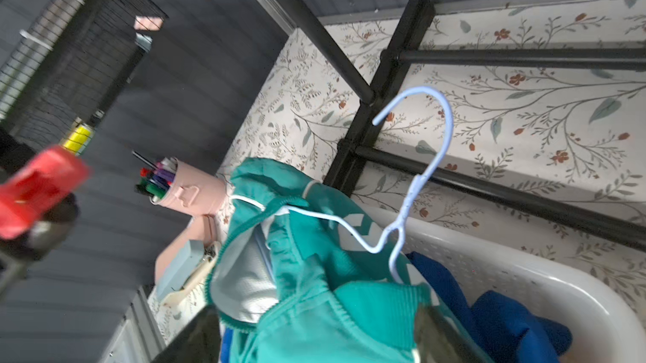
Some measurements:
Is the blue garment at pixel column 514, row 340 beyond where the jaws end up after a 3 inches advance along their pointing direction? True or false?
false
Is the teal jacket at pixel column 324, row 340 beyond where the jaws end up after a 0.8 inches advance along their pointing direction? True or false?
true
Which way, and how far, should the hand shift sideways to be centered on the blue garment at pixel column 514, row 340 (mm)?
121 millimetres right, more or less.
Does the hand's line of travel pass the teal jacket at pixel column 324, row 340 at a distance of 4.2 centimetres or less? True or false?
false
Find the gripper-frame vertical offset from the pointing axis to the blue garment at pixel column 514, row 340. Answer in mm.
Shift 90 millimetres down.
